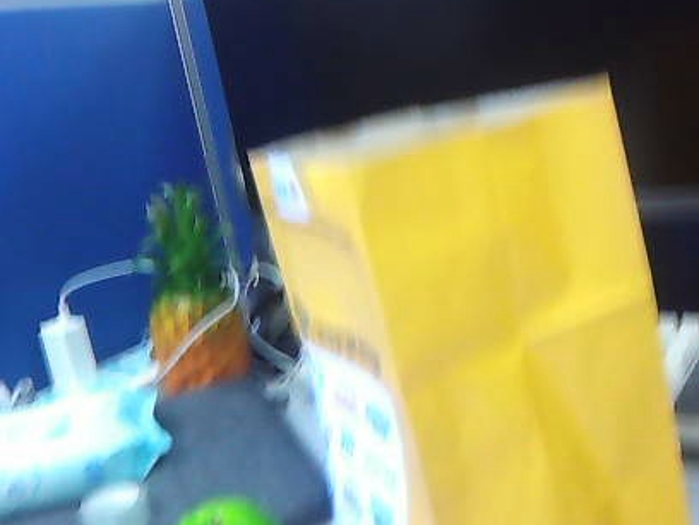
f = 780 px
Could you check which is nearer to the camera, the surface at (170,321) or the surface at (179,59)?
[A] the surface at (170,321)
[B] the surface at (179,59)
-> A
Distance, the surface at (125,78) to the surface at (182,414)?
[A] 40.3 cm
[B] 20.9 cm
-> A
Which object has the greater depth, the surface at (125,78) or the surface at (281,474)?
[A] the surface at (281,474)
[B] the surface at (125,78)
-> B
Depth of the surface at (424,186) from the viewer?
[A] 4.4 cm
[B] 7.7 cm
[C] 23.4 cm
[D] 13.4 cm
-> C
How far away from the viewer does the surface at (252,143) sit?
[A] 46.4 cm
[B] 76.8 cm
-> B
